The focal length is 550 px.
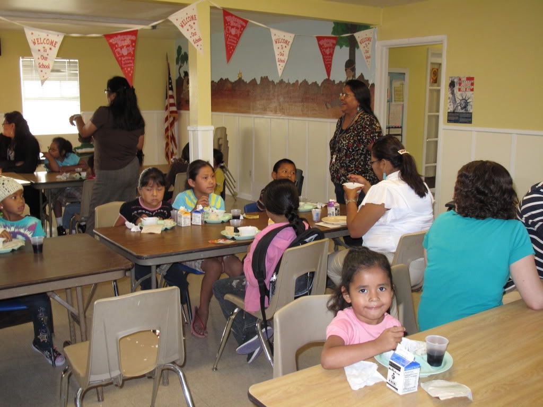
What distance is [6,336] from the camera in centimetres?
369

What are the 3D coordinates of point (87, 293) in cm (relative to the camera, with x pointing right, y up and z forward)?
(-148, -72, 445)

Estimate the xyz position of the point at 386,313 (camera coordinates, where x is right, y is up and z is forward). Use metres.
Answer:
(0.43, -0.41, 2.05)

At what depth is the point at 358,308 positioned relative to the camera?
190 cm

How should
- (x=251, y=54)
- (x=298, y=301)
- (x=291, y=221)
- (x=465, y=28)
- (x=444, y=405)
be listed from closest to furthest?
(x=444, y=405)
(x=298, y=301)
(x=291, y=221)
(x=465, y=28)
(x=251, y=54)

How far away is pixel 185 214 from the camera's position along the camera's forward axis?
12.1 ft

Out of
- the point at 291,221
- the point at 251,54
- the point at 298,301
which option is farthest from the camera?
the point at 251,54

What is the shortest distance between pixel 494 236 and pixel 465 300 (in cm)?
29

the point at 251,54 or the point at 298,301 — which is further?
the point at 251,54

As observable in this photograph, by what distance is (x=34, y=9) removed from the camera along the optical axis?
675 centimetres

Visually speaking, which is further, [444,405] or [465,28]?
[465,28]

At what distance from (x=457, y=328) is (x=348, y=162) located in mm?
2967

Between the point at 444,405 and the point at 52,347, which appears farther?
the point at 52,347

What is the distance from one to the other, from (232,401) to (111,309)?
42.7 inches

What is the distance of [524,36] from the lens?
5.10 metres

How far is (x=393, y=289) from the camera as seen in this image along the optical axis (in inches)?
78.0

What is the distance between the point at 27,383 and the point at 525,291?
259 cm

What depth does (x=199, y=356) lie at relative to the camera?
339 centimetres

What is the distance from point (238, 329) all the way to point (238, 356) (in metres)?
0.25

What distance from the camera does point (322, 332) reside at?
6.84 feet

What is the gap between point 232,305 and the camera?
10.9ft

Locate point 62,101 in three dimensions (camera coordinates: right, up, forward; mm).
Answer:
(-3761, 1840, 9977)

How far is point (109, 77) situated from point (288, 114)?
3.95 m
